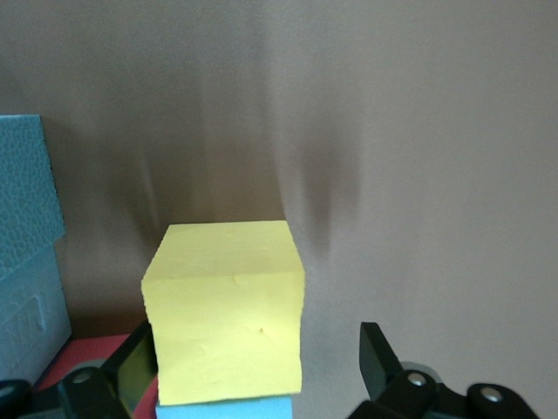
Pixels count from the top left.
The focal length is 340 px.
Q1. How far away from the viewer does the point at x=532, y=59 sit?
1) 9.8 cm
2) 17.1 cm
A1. 2)

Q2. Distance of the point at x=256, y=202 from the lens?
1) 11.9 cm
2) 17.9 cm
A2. 2)

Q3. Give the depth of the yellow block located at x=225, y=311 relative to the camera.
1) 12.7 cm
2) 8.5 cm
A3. 1)

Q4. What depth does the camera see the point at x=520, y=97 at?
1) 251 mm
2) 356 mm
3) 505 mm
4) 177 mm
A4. 4)

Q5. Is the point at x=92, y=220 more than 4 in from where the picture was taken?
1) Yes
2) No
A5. 1)

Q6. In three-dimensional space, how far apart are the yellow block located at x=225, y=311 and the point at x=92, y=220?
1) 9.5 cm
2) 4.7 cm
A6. 1)

